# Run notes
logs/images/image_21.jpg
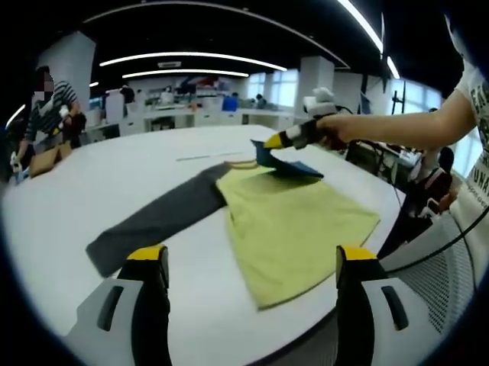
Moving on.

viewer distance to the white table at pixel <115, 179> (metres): 0.38
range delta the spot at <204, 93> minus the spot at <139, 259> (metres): 5.02
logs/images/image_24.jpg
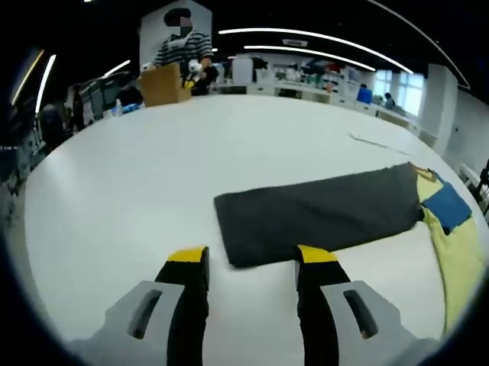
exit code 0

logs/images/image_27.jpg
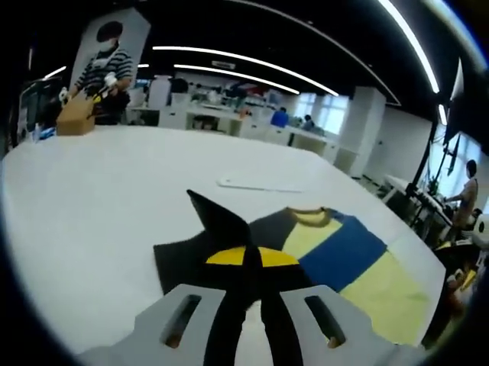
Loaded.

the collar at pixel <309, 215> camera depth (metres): 0.37
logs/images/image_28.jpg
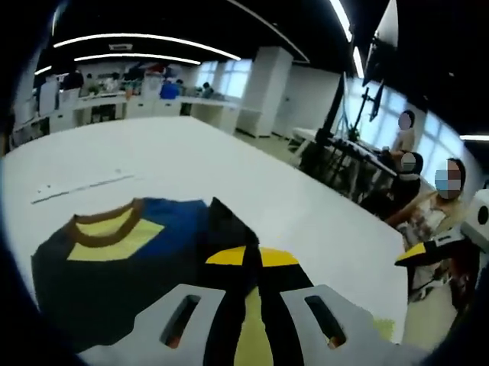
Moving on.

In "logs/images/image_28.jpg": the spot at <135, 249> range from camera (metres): 0.15
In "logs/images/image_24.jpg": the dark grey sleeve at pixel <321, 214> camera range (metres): 0.17
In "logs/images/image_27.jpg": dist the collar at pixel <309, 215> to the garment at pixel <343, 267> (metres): 0.16
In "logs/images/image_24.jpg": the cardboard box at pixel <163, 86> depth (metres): 0.74
